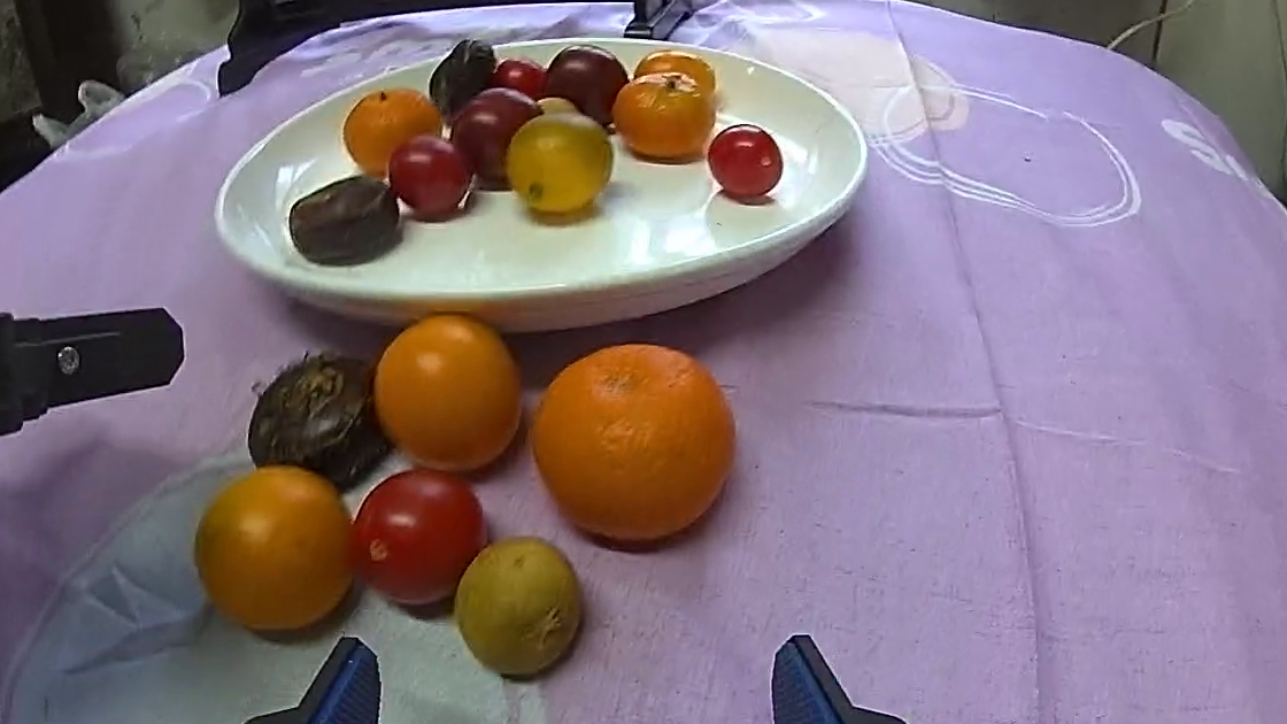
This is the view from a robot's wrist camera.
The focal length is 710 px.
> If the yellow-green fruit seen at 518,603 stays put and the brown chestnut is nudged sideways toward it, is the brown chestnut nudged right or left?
right
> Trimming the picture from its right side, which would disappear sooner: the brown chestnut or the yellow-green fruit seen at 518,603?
the yellow-green fruit
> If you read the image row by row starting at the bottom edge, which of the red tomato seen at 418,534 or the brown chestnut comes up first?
the red tomato
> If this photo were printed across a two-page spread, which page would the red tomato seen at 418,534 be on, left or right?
left
